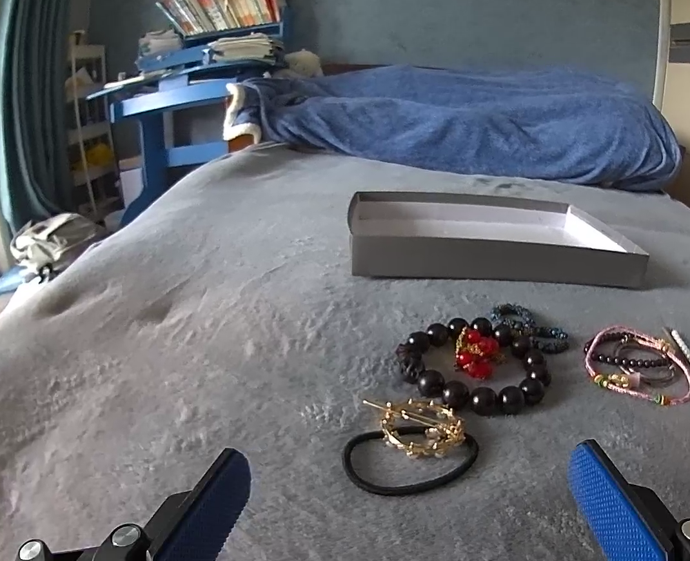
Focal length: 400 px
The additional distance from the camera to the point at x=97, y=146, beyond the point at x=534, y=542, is one hundred sixty-nine centimetres.
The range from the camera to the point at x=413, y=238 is thirty-one centimetres.
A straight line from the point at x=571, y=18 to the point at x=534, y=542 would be two hundred twenty-two centimetres long.
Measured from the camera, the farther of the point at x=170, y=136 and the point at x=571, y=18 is the point at x=170, y=136.
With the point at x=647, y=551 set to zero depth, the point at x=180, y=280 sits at twenty-nine centimetres.
